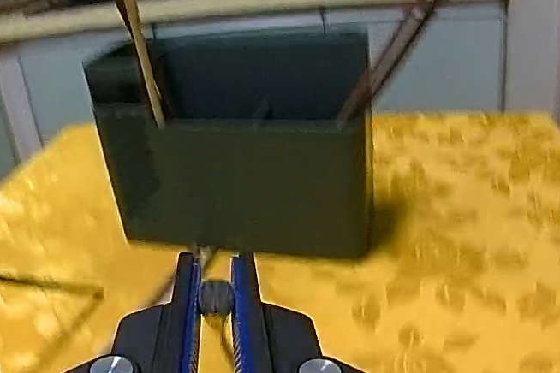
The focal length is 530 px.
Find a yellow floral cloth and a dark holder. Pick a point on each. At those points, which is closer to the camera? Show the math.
Yellow floral cloth: at (508, 285), depth ≈ 32.4 cm
Dark holder: at (251, 165), depth ≈ 37.7 cm
Compare the depths: 32.4 < 37.7
Closer to the camera: yellow floral cloth
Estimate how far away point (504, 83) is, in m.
1.00
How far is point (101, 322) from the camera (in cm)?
36.0
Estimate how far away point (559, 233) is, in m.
0.36
